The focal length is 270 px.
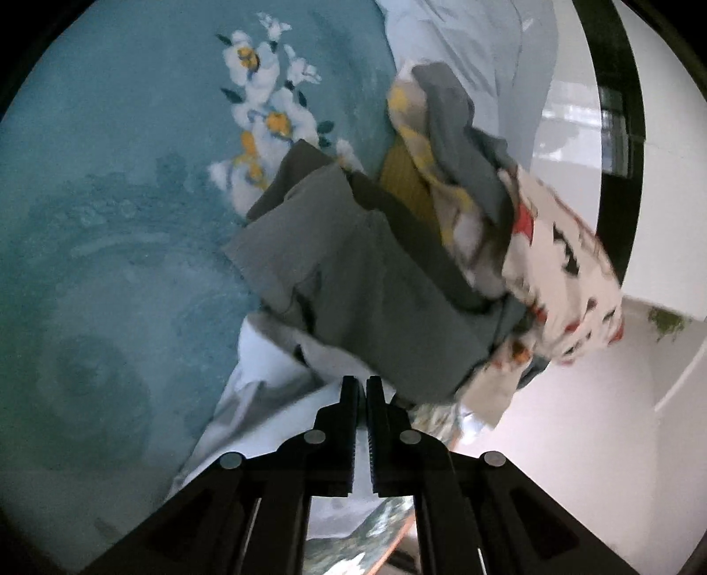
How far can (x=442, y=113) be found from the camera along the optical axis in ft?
0.75

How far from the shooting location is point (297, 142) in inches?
6.76

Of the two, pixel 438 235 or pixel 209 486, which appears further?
pixel 438 235

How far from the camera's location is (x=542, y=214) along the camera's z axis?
0.564 feet

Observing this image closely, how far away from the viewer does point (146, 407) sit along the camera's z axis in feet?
0.40

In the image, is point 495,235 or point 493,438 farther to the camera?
point 493,438

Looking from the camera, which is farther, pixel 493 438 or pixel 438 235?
pixel 493 438

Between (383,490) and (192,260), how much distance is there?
0.504ft

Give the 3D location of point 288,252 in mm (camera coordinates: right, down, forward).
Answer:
(-44, -35, 166)

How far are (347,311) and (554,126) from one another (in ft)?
4.83

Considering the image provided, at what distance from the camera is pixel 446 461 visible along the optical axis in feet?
0.21

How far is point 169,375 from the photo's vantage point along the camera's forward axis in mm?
136

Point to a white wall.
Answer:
(575, 442)

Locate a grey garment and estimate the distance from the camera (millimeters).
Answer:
[363, 283], 190 millimeters

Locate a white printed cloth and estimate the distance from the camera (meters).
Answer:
[561,274], 0.176 meters

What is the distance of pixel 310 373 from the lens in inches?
7.08

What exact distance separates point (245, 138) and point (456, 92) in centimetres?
24.7

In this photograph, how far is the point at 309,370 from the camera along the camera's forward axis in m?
0.18

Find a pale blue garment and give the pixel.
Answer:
(265, 389)

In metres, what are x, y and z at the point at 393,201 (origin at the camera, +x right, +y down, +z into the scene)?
(0.029, -0.086, 0.208)

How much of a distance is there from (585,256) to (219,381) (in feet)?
1.02
